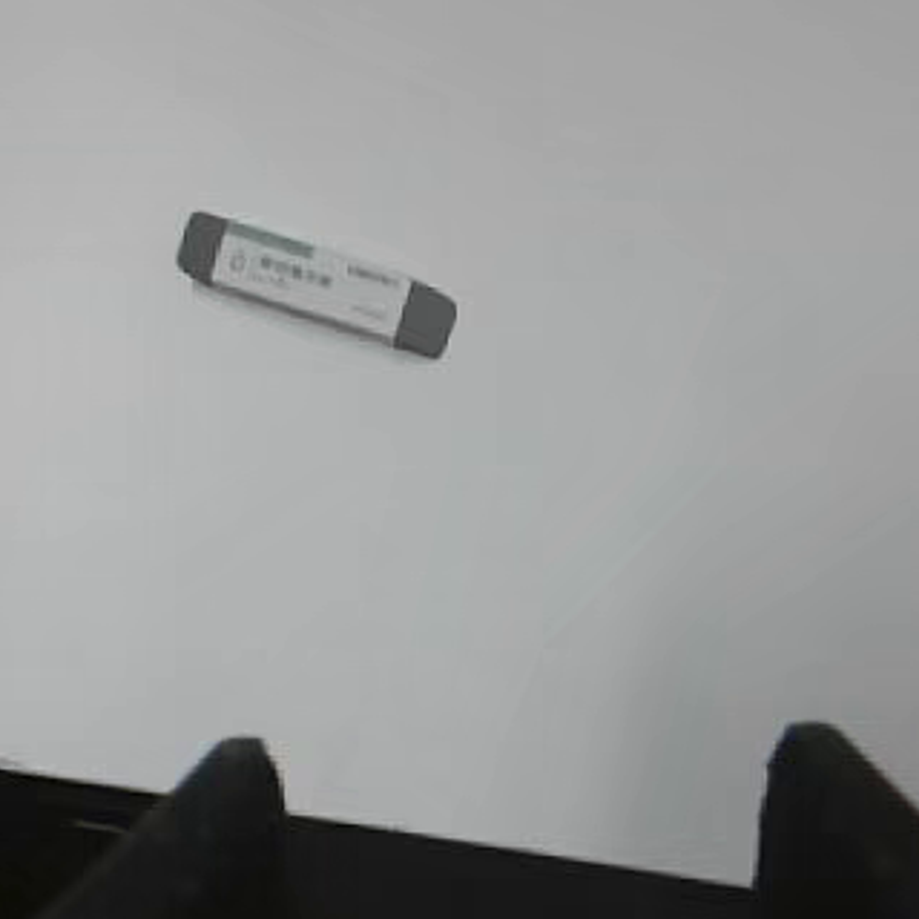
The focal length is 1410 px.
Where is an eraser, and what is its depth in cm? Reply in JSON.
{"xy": [320, 285], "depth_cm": 32.0}
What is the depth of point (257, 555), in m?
0.322
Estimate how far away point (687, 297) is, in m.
0.337
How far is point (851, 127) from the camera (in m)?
0.344
